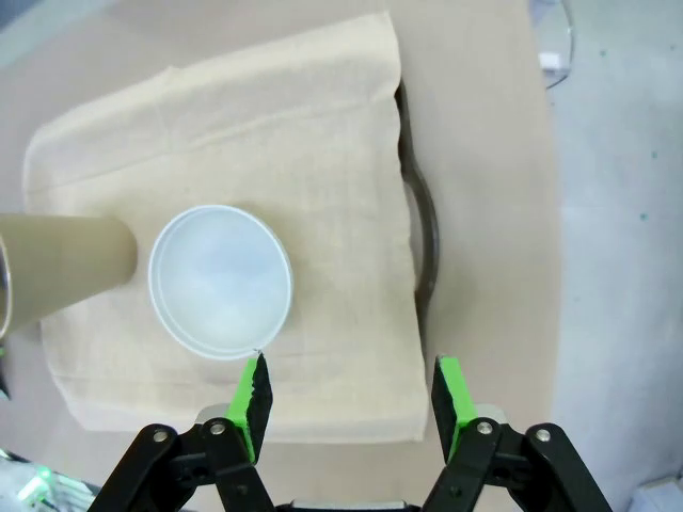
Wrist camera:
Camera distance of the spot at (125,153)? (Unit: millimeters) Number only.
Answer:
347
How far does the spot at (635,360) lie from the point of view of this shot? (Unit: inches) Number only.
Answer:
39.6
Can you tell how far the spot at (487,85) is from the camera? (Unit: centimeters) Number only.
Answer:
26.5
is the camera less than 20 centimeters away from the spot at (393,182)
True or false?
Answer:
false
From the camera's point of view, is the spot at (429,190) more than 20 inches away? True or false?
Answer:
false
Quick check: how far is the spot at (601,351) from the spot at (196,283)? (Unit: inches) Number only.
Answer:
49.2
